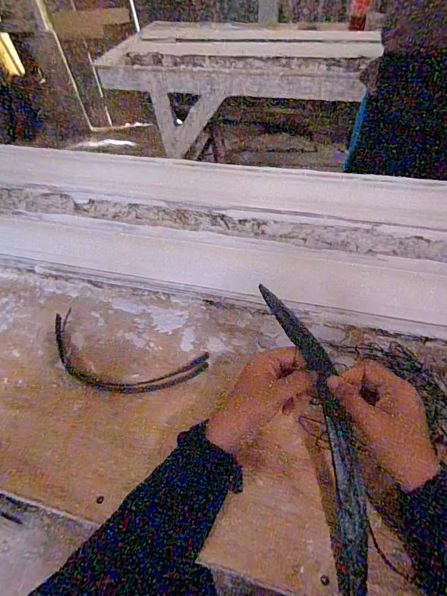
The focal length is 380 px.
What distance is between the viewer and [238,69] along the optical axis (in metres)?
1.317

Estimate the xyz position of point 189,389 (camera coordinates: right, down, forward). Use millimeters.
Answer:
(-43, 115, 483)

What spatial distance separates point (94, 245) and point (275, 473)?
448 millimetres

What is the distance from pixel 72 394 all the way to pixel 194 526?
0.227 meters

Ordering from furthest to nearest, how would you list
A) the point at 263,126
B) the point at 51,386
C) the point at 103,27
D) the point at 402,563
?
1. the point at 103,27
2. the point at 263,126
3. the point at 51,386
4. the point at 402,563

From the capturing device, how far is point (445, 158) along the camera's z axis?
0.991 metres

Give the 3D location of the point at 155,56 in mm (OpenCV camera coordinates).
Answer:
(-250, -887, 1346)

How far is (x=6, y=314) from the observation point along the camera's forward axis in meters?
0.594

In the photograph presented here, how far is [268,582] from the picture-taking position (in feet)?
1.181

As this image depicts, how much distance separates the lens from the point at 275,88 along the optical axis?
131.8cm

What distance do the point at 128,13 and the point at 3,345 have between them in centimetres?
251.2

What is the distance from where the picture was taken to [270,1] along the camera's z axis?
5.204 feet

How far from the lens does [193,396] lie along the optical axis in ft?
1.559

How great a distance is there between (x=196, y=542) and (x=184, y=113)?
1.483 meters

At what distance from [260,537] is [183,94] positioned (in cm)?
148.5

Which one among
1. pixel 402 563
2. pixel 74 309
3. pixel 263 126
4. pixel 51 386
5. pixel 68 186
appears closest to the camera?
pixel 402 563

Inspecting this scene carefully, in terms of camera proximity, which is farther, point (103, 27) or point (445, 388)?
point (103, 27)

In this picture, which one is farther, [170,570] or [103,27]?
[103,27]

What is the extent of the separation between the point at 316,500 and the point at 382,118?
3.334 ft

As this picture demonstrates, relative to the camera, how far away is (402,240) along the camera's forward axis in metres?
0.581

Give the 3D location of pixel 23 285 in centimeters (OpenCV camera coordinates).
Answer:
(-32.8, -2.2, 63.0)

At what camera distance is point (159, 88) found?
1420 millimetres

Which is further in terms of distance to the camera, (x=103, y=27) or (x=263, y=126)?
(x=103, y=27)
